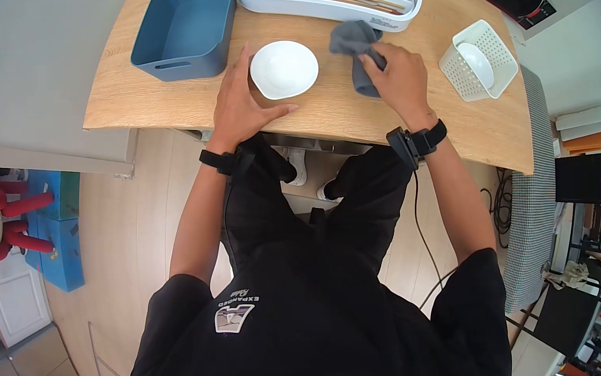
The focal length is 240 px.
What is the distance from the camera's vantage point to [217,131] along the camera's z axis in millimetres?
362

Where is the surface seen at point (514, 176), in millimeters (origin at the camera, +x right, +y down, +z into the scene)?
(1212, -65, 960)

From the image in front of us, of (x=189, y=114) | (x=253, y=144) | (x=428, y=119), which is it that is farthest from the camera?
(x=253, y=144)

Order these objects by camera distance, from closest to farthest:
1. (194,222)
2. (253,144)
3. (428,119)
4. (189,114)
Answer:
(428,119), (194,222), (189,114), (253,144)

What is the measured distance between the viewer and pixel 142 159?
1.13 meters

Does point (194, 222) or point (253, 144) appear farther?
point (253, 144)

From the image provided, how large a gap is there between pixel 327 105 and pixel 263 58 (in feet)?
0.46

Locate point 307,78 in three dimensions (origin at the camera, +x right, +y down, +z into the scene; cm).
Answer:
(1.4, -18.1, 37.1)

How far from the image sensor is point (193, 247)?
1.126 ft

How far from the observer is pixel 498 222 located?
120.2cm

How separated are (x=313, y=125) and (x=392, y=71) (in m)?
0.17

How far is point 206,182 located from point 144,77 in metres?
0.29

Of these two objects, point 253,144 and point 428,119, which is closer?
point 428,119

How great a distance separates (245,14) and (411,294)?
4.560 ft

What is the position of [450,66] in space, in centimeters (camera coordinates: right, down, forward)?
(32.1, -25.7, 39.2)

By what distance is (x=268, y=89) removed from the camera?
37.4cm

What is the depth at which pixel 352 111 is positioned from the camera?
1.352 ft

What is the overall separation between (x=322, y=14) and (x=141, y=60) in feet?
1.16

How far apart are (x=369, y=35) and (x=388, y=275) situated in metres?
1.10

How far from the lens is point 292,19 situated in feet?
1.35

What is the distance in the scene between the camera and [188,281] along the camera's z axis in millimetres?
337

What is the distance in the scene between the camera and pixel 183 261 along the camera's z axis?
34.1cm
